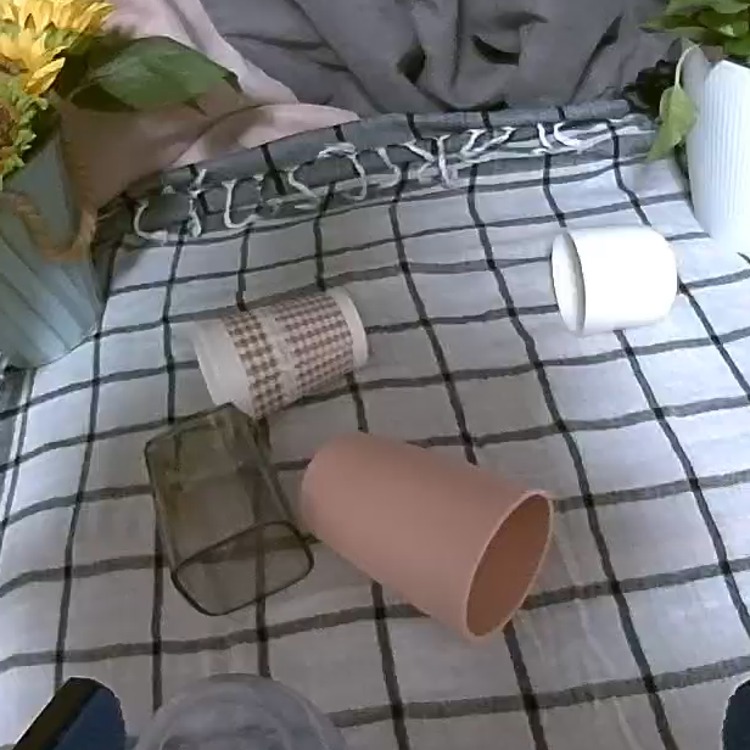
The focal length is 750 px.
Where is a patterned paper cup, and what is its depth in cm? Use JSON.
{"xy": [285, 353], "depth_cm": 41.4}
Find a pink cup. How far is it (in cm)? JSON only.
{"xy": [431, 542], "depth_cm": 31.1}
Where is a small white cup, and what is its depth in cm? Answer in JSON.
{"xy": [614, 280], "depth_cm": 41.4}
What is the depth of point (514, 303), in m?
0.484
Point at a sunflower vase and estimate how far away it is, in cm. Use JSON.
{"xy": [35, 268], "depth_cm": 45.4}
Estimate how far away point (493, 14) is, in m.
0.487
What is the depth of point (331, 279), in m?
0.511
